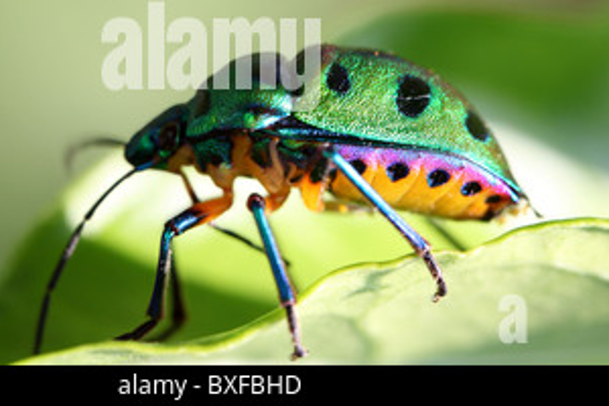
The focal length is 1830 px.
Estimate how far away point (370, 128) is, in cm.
7.7
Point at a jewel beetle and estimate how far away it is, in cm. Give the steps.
Location: (319, 159)
Endpoints: (76, 228), (490, 130)
Span in the image = √((490 - 76)² + (228 - 130)²) = 425 px
Physical span ≈ 1.8 cm
Distance = focal length · physical span / span in the image = 1830 · 1.8 / 425 = 7.8 cm
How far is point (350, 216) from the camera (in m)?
0.080
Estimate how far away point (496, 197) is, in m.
0.078
